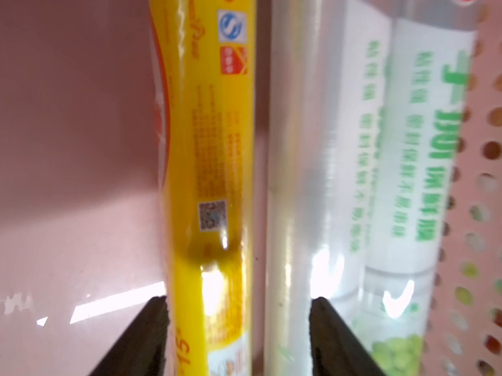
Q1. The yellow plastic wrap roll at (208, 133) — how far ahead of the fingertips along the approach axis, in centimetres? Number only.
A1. 1.9

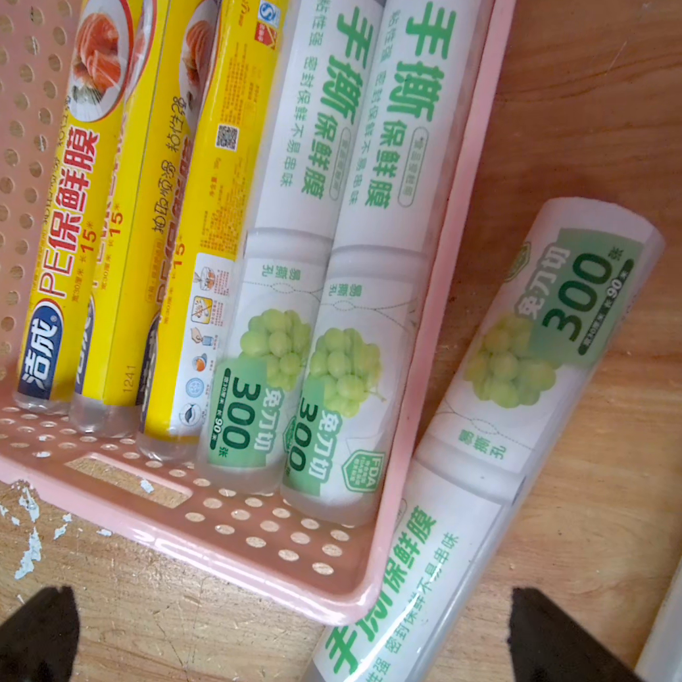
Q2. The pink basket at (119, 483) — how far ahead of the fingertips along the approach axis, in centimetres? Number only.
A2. 10.3

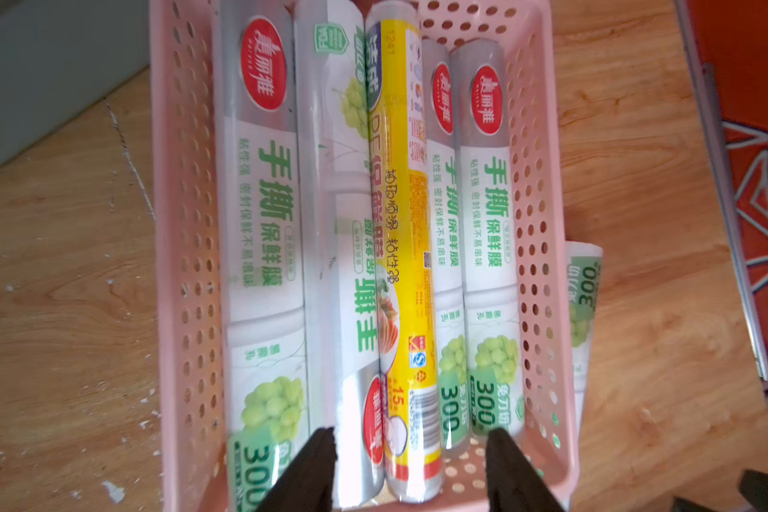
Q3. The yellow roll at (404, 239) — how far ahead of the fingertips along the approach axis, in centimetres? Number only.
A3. 12.3

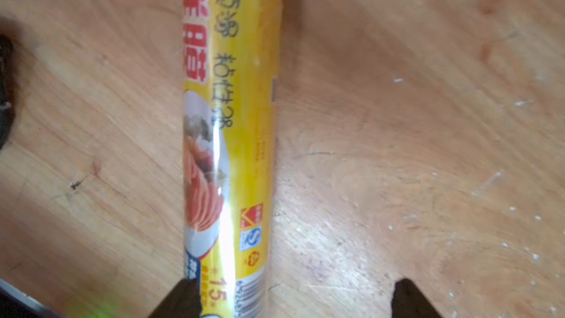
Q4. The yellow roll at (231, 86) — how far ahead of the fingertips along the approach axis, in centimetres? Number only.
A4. 5.1

